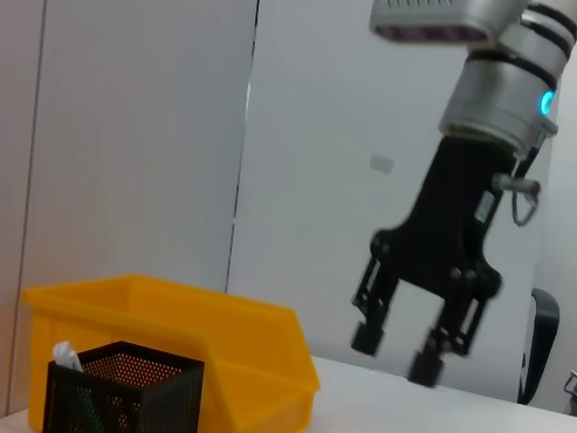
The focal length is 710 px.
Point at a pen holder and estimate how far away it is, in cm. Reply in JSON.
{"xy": [119, 420], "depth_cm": 42.1}
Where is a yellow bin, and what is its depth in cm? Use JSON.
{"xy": [191, 332], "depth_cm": 50.9}
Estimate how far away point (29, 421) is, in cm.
60.2
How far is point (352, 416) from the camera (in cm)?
72.5
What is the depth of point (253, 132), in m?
0.970
